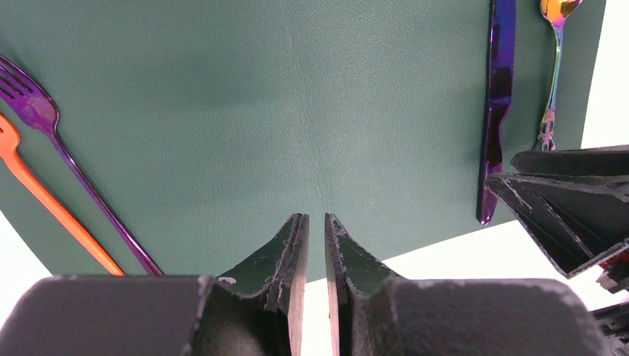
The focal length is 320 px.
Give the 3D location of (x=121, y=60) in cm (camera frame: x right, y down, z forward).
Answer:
(-12.5, -7.6, 20.1)

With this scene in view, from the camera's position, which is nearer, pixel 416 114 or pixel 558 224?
pixel 558 224

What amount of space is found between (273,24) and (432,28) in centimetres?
10.8

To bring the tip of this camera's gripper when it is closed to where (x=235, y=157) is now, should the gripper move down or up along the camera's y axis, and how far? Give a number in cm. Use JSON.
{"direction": "up", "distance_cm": 3.6}

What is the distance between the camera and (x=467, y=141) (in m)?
0.258

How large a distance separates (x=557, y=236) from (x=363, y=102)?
0.155m

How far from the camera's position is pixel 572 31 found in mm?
234

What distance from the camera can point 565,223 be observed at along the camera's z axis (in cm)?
19.8

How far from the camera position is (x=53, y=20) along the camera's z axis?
18.7cm

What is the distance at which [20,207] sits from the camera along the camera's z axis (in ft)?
0.754

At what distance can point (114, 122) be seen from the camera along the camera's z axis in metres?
0.215

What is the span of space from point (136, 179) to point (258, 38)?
5.27 inches

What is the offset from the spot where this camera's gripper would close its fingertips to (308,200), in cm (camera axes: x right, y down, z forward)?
(-0.7, -0.3, 11.1)

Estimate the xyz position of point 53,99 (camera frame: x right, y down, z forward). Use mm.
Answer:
(-170, -53, 204)

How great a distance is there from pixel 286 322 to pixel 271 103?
7.29 inches

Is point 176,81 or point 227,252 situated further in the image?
point 227,252

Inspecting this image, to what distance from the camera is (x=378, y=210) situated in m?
0.273

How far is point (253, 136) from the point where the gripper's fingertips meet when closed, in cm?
10.8

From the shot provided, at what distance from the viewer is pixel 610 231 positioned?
0.584 feet

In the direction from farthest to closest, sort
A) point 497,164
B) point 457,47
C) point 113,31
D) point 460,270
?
1. point 460,270
2. point 497,164
3. point 457,47
4. point 113,31

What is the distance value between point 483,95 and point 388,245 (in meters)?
0.145

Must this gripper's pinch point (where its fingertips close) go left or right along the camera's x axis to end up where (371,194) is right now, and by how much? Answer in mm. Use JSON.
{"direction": "right", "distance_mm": 45}

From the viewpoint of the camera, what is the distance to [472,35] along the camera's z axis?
0.737 ft

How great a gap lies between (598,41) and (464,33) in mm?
110

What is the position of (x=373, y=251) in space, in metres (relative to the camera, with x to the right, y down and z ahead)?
(0.049, 0.062, 0.289)

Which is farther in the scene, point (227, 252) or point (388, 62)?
point (227, 252)

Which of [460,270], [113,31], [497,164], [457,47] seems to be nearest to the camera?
[113,31]
